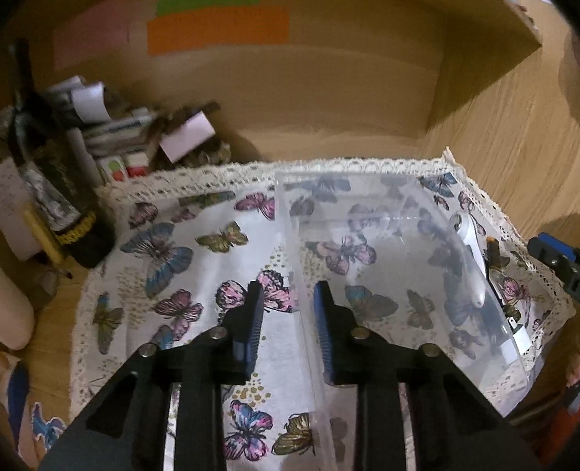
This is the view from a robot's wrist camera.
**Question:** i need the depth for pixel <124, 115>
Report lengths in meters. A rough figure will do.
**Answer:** 0.22 meters from the camera.

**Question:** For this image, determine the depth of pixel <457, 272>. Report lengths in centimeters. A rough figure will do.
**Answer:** I'd estimate 24 centimeters.

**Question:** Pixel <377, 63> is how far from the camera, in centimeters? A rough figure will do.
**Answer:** That's 31 centimeters.

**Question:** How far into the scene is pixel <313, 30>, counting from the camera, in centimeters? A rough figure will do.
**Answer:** I'd say 25 centimeters.

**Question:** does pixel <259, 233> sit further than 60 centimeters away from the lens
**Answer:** no

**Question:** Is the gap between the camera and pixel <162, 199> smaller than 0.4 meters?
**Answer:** yes

